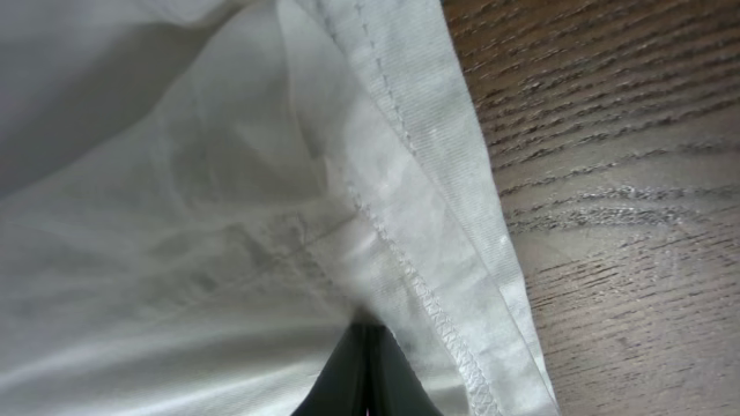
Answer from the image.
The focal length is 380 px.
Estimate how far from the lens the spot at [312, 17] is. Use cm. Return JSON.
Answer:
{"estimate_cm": 6.9}
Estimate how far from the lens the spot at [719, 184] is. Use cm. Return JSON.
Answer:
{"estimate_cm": 7.9}
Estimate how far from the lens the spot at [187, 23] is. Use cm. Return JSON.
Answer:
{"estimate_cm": 7.0}
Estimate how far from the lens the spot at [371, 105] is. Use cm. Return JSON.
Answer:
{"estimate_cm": 7.4}
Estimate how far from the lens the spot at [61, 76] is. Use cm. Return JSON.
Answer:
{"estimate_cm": 7.5}
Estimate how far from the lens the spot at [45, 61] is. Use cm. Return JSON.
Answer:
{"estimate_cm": 7.3}
